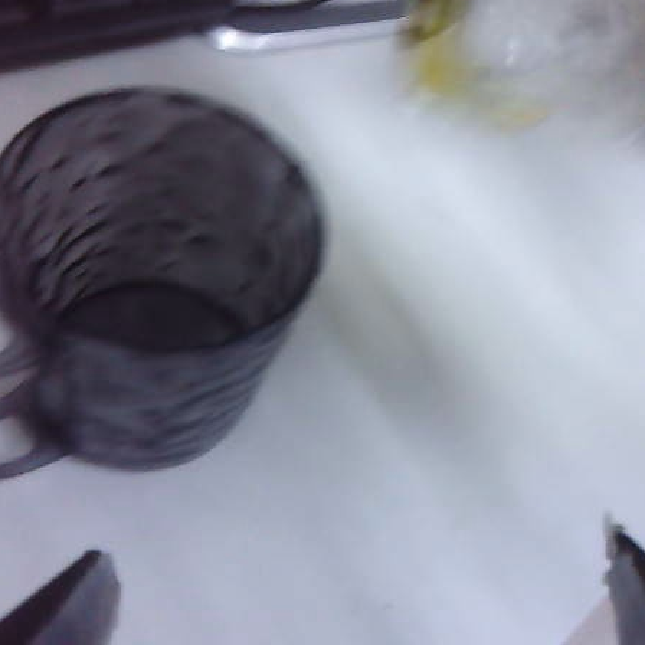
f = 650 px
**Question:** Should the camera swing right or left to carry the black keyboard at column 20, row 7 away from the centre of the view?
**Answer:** right

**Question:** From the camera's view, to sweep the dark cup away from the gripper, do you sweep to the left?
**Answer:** yes

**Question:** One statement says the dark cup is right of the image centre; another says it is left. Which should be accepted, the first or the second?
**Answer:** the second

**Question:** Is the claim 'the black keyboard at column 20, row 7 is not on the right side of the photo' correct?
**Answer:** yes

